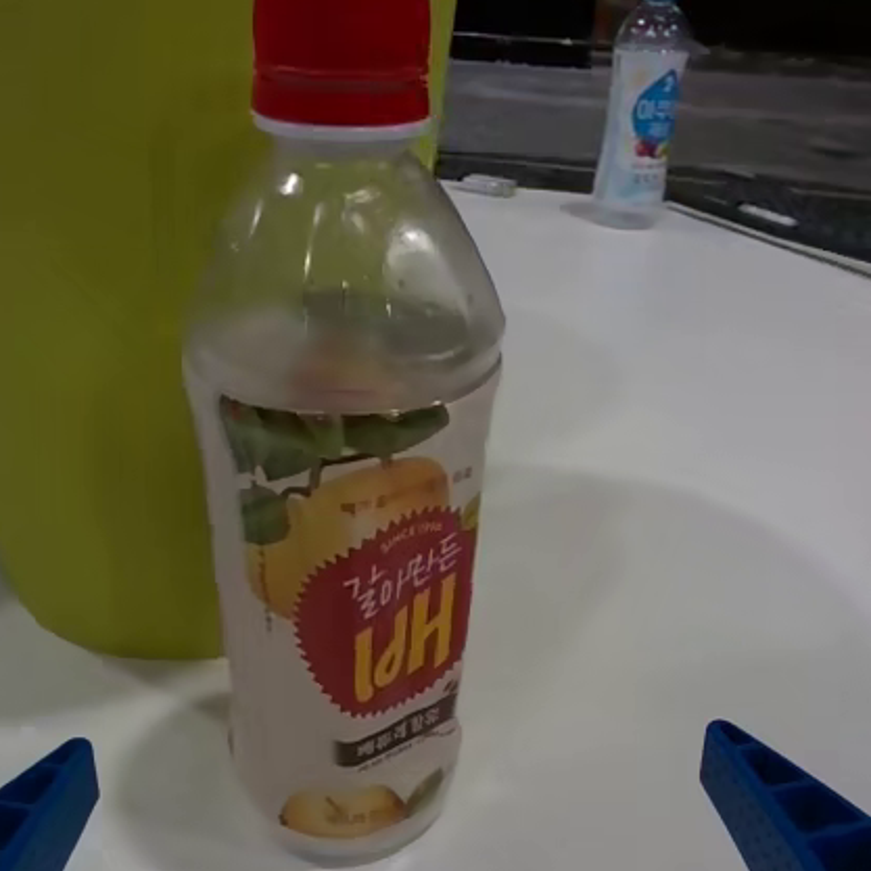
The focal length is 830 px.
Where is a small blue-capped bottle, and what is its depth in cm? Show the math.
Location: (640, 95)
Opposite edges: (611, 86), (676, 101)
Size in pixels = √((676 − 611)² + (101 − 86)²) = 67 px
Physical size ≈ 5.6 cm
Distance from the camera = focal length × physical size / size in pixels = 830 × 5.6 / 67 = 69.4 cm
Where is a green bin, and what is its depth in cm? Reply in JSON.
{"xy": [88, 245], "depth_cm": 19.5}
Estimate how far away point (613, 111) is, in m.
0.71
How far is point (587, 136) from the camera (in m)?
4.10
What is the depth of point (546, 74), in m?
4.20
